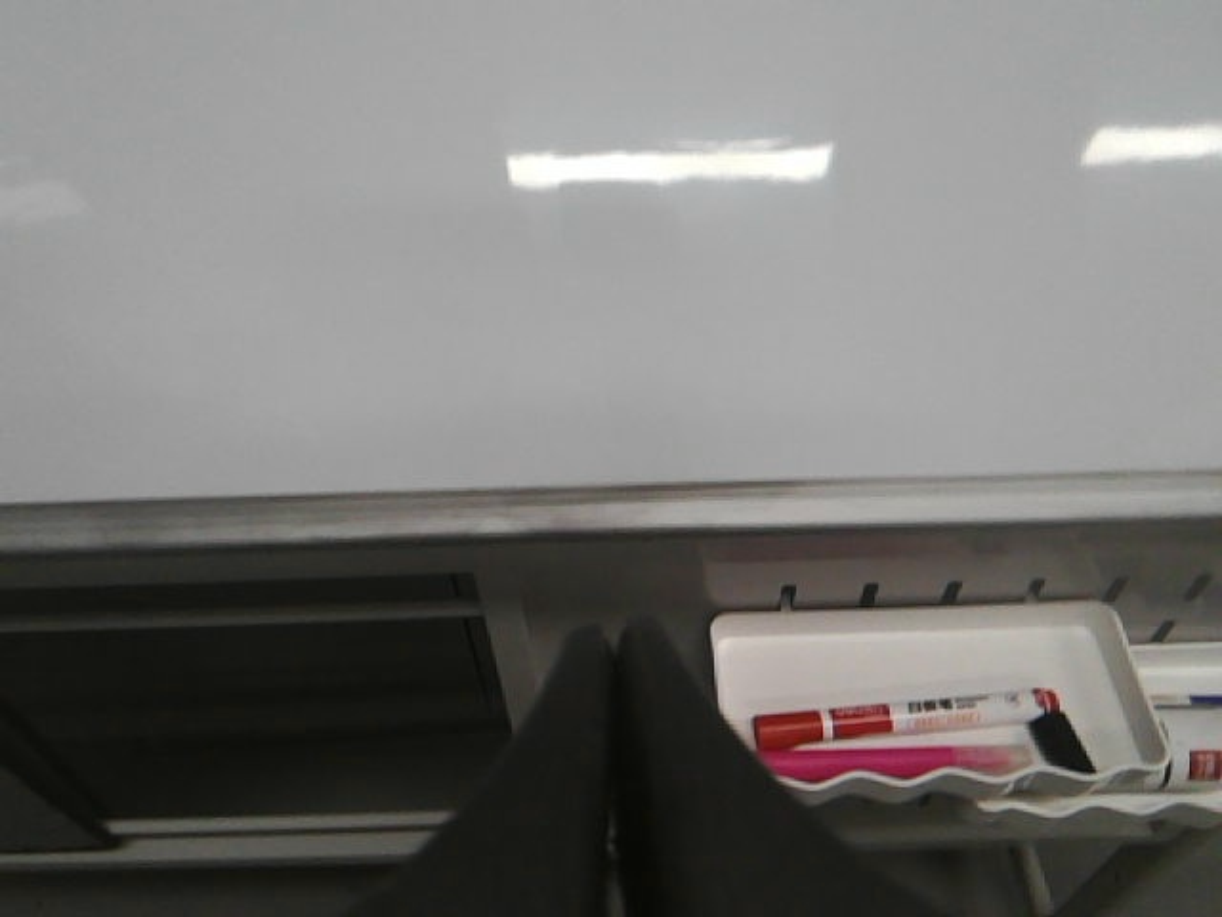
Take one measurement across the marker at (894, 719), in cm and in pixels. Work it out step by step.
Actual size ≈ 14.3 cm
Edge pixels: (755, 733), (1059, 704)
Apparent size = sqrt((1059 - 755)^2 + (733 - 704)^2) = 305 px
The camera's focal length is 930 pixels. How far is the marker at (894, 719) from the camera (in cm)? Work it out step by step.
Distance from the camera = focal length * actual size / apparent size = 930 * 14.3 / 305 = 43.6 cm
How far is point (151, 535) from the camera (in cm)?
34.8
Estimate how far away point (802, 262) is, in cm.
31.9
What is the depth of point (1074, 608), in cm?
46.5
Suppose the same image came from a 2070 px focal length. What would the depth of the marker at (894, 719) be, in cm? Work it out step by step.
Distance from the camera = focal length * actual size / apparent size = 2070 * 14.3 / 305 = 97.1 cm
